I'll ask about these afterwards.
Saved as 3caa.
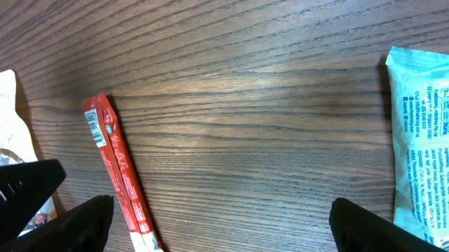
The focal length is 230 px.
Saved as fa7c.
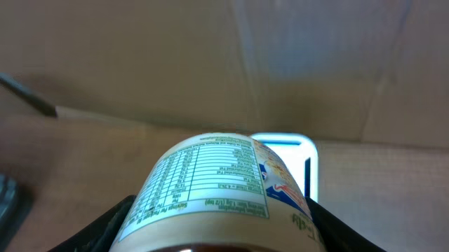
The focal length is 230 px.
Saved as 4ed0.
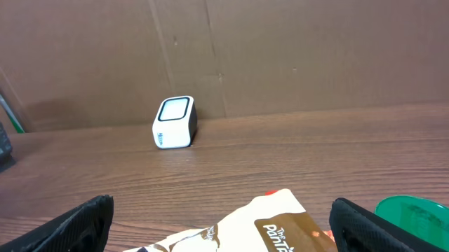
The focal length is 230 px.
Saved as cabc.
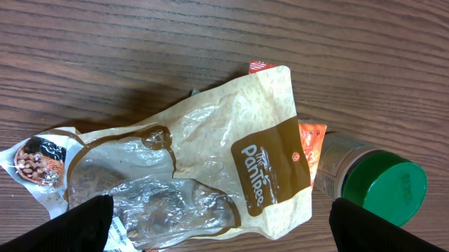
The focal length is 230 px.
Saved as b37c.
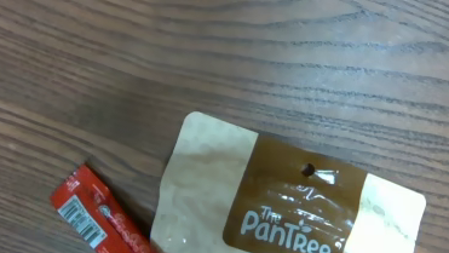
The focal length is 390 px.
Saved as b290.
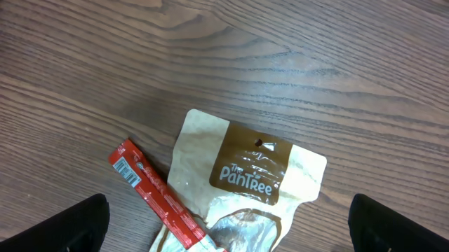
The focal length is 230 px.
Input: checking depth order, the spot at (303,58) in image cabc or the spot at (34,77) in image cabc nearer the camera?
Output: Pretty sure it's the spot at (34,77) in image cabc.
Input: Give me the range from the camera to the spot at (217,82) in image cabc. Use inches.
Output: 8.1 inches, roughly.
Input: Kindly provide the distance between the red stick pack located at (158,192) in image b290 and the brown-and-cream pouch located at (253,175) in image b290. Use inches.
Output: Close to 3.8 inches.
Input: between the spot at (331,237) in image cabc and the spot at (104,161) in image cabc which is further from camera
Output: the spot at (331,237) in image cabc
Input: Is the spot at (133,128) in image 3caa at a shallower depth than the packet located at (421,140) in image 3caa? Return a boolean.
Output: false
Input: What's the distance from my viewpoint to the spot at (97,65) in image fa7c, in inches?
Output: That's 13.6 inches.
